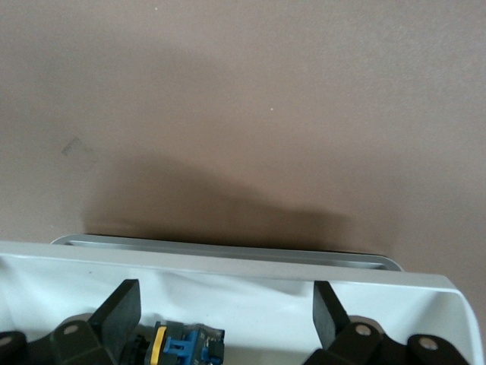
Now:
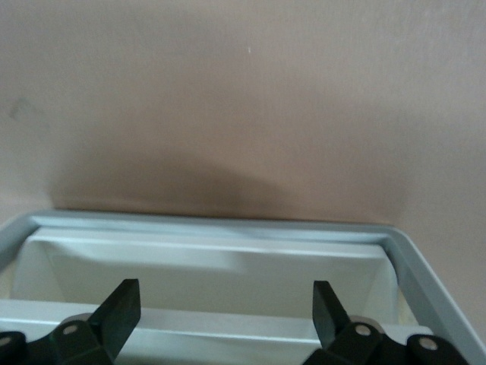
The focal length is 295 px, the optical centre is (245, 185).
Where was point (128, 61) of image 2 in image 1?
[171, 113]
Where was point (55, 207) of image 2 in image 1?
[85, 233]
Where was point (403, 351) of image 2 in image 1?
on the gripper
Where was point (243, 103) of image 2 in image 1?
[263, 150]
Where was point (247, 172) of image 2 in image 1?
[262, 207]
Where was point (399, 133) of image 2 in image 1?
[390, 178]
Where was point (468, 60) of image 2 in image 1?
[441, 124]
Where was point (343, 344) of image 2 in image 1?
on the gripper
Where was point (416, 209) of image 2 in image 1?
[405, 242]
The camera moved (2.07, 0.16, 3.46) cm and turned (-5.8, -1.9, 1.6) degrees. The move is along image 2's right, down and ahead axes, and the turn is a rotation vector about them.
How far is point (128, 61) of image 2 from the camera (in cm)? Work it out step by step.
In image 1: (171, 113)
Lens distortion: small
With the camera's turn undone = (171, 113) rotated by (5.8, 1.9, -1.6) degrees = (177, 83)
Disparity in x = 177 - 128 = 49 px
Pixels from centre = 177 - 245 = -68 px
Depth = (focal length * move right - pixels from centre * move ahead) / disparity = (295 * 2.07 - (-68) * 3.46) / 49 = (610.65 - (-235.28)) / 49 = 845.93 / 49 = 17.3 cm
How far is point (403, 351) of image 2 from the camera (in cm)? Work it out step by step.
In image 1: it moves with the camera, so can't triangulate
Depth ≈ 10.1 cm
